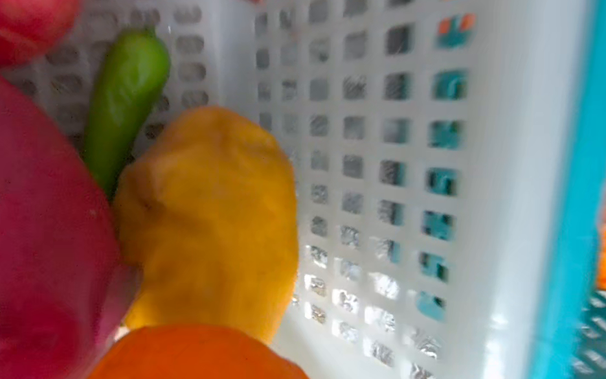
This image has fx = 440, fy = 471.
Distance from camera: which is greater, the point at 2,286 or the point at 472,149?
point at 472,149
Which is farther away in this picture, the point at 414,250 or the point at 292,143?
point at 292,143
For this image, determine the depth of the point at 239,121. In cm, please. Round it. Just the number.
14
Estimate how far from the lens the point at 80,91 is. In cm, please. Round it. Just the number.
15
